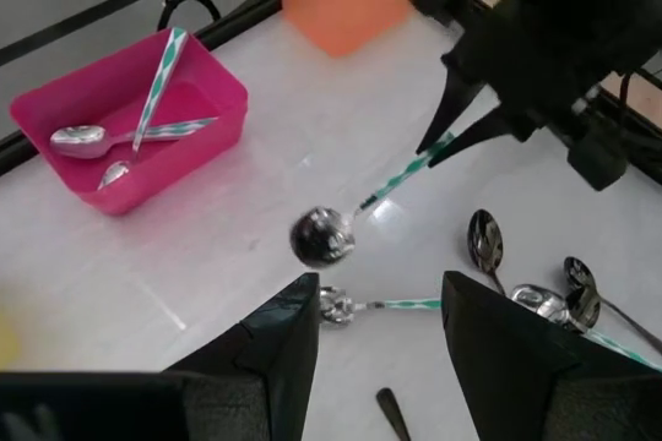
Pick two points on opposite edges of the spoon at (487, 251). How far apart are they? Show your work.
True size ≈ 3.6 cm
Endpoints: (469, 253), (503, 251)
Size in the image = √((503 − 469)² + (253 − 251)²) = 34 px
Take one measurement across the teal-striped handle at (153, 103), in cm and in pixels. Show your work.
True size ≈ 14.1 cm
Endpoints: (135, 157), (180, 29)
Size in the image = √((180 − 135)² + (157 − 29)²) = 136 px
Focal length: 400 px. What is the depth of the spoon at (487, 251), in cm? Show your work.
Distance = focal length × true size ÷ size in the image = 400 × 3.6 ÷ 34 = 42.4 cm
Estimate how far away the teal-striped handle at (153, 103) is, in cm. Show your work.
Distance = focal length × true size ÷ size in the image = 400 × 14.1 ÷ 136 = 41.5 cm
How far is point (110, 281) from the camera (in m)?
0.369
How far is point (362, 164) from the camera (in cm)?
46.5
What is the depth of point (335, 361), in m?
0.371
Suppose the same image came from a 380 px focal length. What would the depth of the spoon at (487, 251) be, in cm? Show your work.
Distance = focal length × true size ÷ size in the image = 380 × 3.6 ÷ 34 = 40.2 cm
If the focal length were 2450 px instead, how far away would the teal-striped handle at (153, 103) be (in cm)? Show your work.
Distance = focal length × true size ÷ size in the image = 2450 × 14.1 ÷ 136 = 254.0 cm
